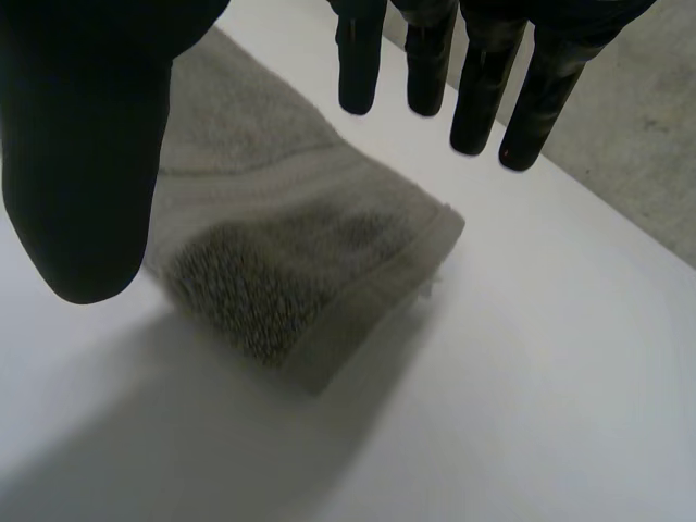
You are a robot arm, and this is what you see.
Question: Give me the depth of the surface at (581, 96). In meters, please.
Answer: 0.571

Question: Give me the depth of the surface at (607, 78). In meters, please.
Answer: 0.549

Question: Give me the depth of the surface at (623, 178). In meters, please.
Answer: 0.581

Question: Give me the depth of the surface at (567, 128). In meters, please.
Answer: 0.593

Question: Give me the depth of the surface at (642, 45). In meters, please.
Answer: 0.519

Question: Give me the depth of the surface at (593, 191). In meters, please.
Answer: 0.603

